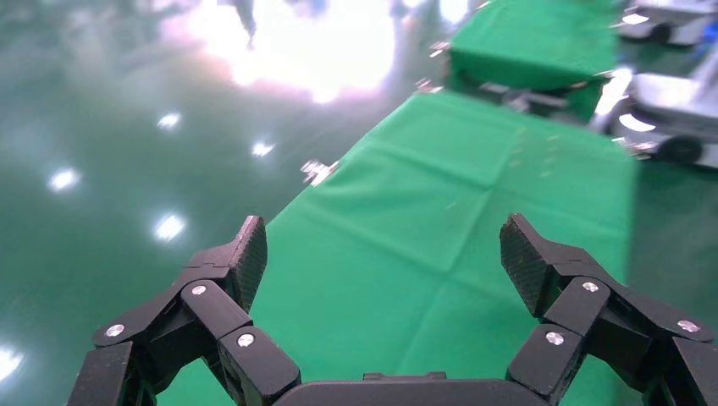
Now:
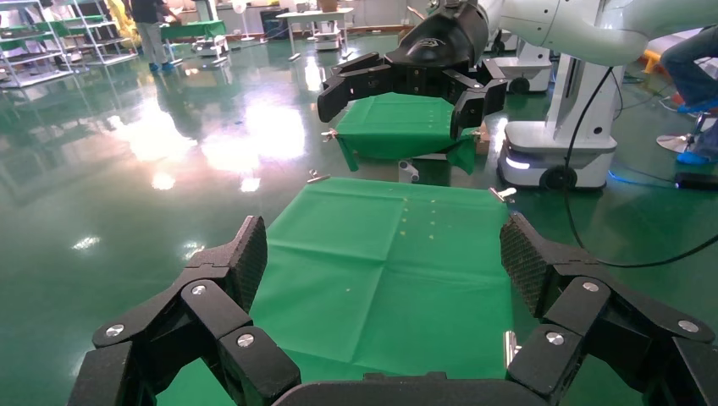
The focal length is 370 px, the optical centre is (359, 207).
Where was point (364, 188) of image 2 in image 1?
[476, 109]
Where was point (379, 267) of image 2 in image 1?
[485, 192]
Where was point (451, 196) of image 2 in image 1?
[571, 138]
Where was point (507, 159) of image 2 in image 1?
[622, 117]
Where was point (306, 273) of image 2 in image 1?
[409, 181]
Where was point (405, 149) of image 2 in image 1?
[524, 78]
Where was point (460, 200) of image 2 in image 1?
[582, 143]
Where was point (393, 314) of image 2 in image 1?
[494, 239]
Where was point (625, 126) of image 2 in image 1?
out of view
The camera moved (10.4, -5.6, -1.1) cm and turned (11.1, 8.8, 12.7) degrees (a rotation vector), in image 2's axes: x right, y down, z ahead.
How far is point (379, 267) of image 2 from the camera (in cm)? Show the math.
In image 1: (485, 192)
Lens distortion: small
Without the rotation = (485, 192) rotated by (-11.1, -8.8, -12.7) degrees = (427, 242)
Disparity in x = 427 − 379 = 48 px
Pixels from centre = 427 − 359 = 68 px
Depth = (focal length × move right − pixels from centre × move ahead) / disparity = (370 × 10.4 − 68 × (-1.1)) / 48 = (3848 − (-74.8)) / 48 = 3922.8 / 48 = 81.7 cm
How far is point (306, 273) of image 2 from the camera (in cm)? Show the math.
In image 1: (409, 181)
Lens distortion: small
Without the rotation = (409, 181) rotated by (-11.1, -8.8, -12.7) degrees = (353, 248)
Disparity in x = 353 − 306 = 47 px
Pixels from centre = 353 − 359 = -6 px
Depth = (focal length × move right − pixels from centre × move ahead) / disparity = (370 × 10.4 − (-6) × (-1.1)) / 47 = (3848 − 6.6) / 47 = 3841.4 / 47 = 81.7 cm
